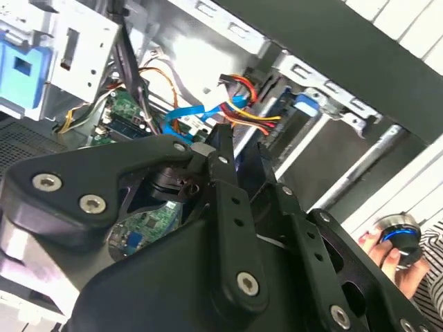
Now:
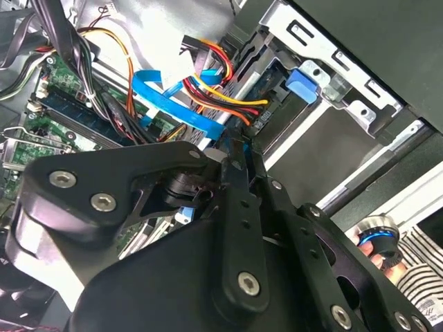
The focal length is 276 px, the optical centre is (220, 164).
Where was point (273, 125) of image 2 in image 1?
[286, 134]
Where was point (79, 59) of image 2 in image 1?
[141, 92]
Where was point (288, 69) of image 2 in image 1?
[295, 94]
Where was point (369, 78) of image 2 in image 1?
[353, 97]
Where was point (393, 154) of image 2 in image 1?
[380, 151]
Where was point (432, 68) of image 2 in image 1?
[396, 88]
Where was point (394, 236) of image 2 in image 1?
[415, 234]
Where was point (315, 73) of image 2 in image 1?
[315, 96]
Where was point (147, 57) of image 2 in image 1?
[186, 86]
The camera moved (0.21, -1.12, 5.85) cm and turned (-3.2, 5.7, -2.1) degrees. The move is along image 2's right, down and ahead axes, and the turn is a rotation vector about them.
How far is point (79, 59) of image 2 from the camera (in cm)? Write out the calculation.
In image 1: (141, 92)
Lens distortion: small
Without the rotation = (141, 92) rotated by (3.2, -5.7, 2.1) degrees = (112, 69)
Disparity in x = 112 - 79 = 33 px
Pixels from centre = 112 - 220 = -108 px
Depth = (focal length × move right - pixels from centre × move ahead) / disparity = (276 × 0.21 - (-108) × 5.85) / 33 = (57.96 - (-631.8)) / 33 = 689.76 / 33 = 20.9 cm
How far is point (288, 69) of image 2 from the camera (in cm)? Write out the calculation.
In image 1: (295, 94)
Lens distortion: small
Without the rotation = (295, 94) rotated by (3.2, -5.7, 2.1) degrees = (270, 81)
Disparity in x = 270 - 288 = -18 px
Pixels from centre = 270 - 220 = 50 px
Depth = (focal length × move right - pixels from centre × move ahead) / disparity = (276 × 0.21 - 50 × 5.85) / (-18) = (57.96 - 292.5) / (-18) = -234.54 / (-18) = 13.0 cm
